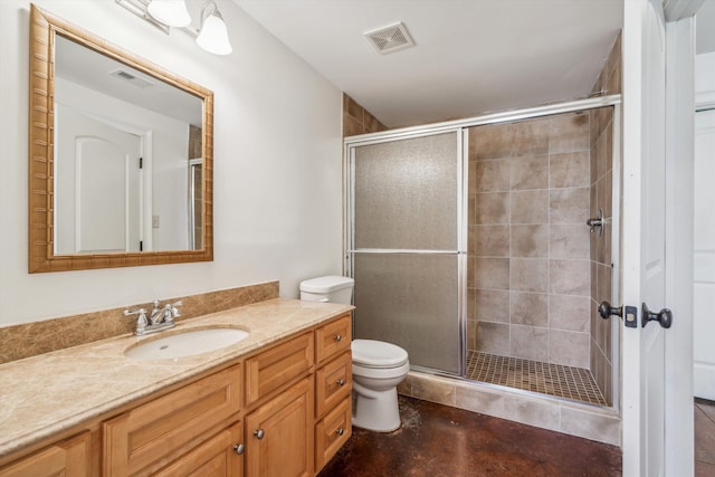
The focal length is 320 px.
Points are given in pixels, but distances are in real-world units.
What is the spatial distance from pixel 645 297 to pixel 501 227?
218cm

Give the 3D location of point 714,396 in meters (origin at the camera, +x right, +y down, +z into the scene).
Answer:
(2.42, 1.07, 2.20)

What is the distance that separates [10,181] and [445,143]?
216 centimetres

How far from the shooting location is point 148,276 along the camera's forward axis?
1.32 meters

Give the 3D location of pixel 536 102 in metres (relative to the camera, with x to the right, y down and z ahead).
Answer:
(1.57, -1.19, 2.84)

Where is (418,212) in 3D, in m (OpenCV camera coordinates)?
(0.44, -0.19, 2.37)

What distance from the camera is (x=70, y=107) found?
1.10 metres

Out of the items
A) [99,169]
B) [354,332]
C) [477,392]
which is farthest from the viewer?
[354,332]

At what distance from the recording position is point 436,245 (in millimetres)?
2307

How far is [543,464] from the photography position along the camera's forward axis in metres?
1.68

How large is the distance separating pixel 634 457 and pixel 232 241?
1.70m

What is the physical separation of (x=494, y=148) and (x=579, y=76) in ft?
2.64

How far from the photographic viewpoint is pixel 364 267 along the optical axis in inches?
103

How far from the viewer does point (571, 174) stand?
271 cm

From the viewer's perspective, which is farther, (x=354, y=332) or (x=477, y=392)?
(x=354, y=332)

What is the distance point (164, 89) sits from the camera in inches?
54.9

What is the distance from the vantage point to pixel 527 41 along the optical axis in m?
1.98

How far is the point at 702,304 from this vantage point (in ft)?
7.25

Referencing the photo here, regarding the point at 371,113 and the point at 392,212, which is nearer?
the point at 392,212

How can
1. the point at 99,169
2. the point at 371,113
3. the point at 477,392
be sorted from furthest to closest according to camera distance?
the point at 371,113
the point at 477,392
the point at 99,169

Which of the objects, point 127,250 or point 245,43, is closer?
point 127,250

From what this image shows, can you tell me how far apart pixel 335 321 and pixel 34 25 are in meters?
1.48

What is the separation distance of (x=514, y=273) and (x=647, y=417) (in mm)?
2120
